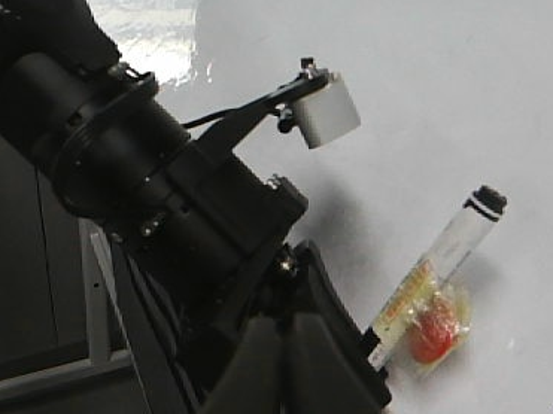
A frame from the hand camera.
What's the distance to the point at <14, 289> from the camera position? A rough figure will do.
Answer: 126 cm
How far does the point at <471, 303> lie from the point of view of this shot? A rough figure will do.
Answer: 34 cm
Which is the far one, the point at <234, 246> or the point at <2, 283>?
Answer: the point at <2, 283>
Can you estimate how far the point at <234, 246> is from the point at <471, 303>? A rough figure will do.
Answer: 12 cm
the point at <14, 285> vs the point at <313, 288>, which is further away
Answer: the point at <14, 285>
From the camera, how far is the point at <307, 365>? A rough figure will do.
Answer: 9 cm
